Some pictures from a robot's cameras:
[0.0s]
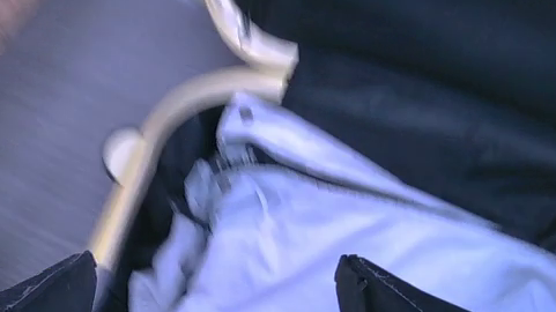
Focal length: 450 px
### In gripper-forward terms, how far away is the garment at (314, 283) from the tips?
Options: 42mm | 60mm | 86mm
86mm

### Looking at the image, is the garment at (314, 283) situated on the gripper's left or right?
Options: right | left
right

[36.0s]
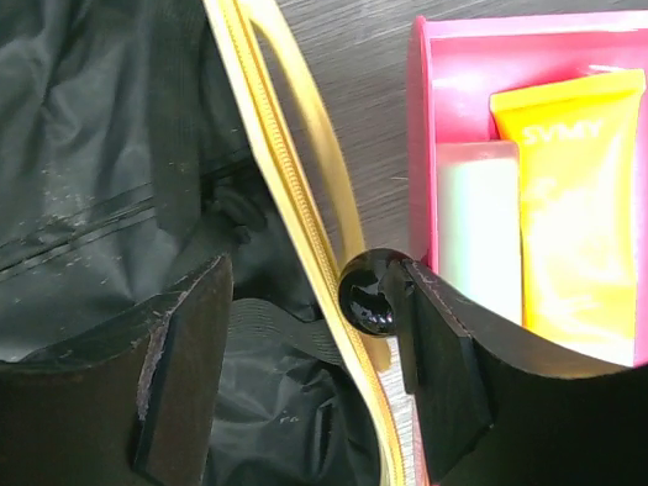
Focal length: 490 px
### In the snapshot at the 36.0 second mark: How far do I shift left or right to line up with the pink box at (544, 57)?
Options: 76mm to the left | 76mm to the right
76mm to the right

